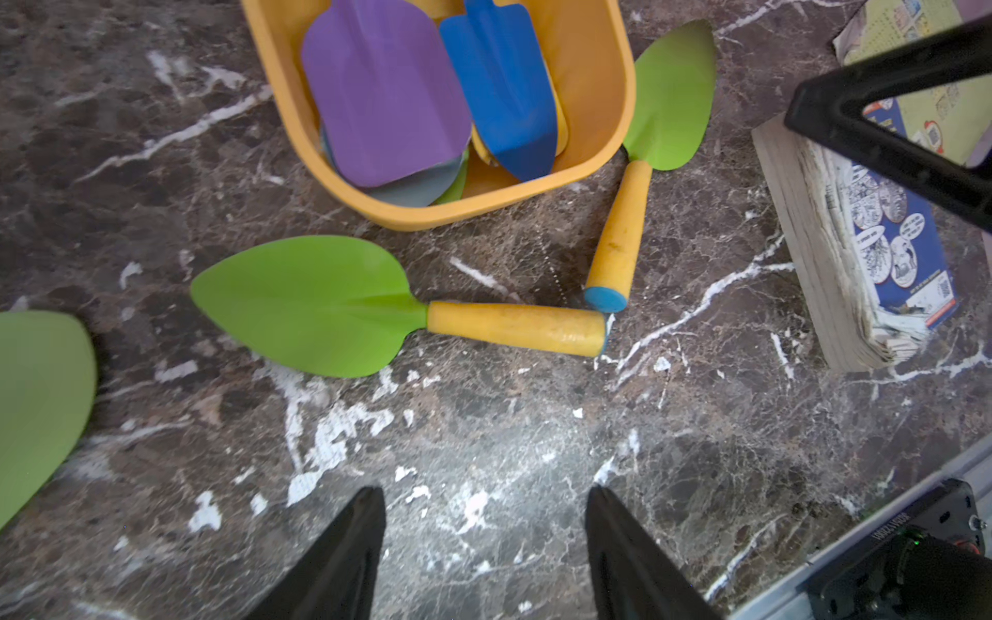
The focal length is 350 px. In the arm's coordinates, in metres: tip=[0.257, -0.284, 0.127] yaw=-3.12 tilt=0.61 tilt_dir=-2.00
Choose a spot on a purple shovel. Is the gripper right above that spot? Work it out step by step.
Purple shovel: pixel (377, 63)
Spot straight below the gripper: (427, 415)
Gap right in the image ≈ -0.031 m
Gap up in the image ≈ 0.175 m
Image right, in the arm's axes = (cos(yaw), sin(yaw)) = (cos(-3.12), sin(-3.12)) = (-1.000, -0.022)
Image up, in the arm's axes = (-sin(yaw), cos(yaw)) = (0.022, -1.000)
Move = gap right * image right + gap up * image up = -0.031 * (-1.000, -0.022) + 0.175 * (0.022, -1.000) = (0.035, -0.174) m
Target = tip + move = (0.257, -0.284) + (0.035, -0.174) = (0.292, -0.458) m
Length of the move = sqrt(0.035^2 + (-0.174)^2) = 0.177 m
Lined up (within 0.02 m)? 0.177 >= 0.02, so no
